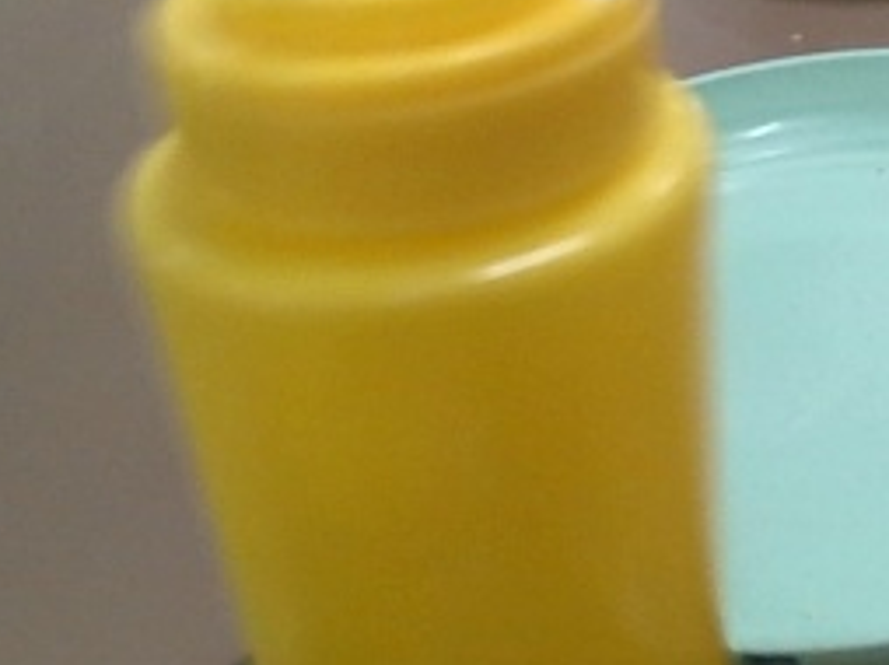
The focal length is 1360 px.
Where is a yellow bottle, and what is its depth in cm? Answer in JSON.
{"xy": [418, 204], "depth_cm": 9.7}
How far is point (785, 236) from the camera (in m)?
0.33
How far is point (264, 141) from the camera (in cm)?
9.6
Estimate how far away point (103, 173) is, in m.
0.45
